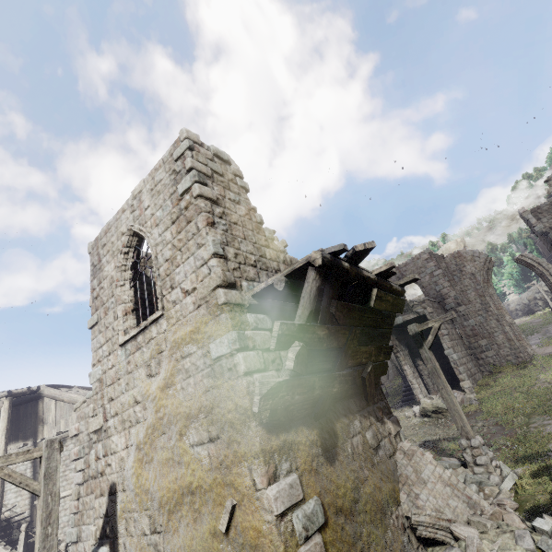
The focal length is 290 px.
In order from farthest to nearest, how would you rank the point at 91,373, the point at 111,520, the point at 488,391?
the point at 488,391 > the point at 91,373 > the point at 111,520

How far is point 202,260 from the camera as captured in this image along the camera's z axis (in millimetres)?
6409

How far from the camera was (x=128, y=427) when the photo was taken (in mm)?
7123

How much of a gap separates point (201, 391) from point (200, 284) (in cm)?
212

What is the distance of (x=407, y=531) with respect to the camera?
668 cm

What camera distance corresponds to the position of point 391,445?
801 centimetres

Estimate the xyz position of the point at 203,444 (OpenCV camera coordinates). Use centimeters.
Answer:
(-135, 310, 548)

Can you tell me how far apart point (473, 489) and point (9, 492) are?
21.9m

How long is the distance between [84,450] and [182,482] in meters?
8.04

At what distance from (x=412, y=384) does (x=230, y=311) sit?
19760 mm

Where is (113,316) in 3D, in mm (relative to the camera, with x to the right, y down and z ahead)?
(-4744, 1175, 8580)

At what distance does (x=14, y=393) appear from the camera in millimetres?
16329

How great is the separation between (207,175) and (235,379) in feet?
16.8

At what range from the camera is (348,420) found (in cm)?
702

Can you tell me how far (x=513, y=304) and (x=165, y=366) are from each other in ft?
250

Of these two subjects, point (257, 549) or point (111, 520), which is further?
point (111, 520)

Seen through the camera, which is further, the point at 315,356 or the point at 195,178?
the point at 195,178

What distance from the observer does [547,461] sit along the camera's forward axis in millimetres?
8206

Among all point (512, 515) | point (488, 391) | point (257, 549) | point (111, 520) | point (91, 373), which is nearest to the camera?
point (257, 549)

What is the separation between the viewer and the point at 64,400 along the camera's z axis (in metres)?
17.6

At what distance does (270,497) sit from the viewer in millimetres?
4461

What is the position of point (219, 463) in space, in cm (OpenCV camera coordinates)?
(-98, 322, 514)

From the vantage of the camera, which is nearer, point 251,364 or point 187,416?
point 251,364
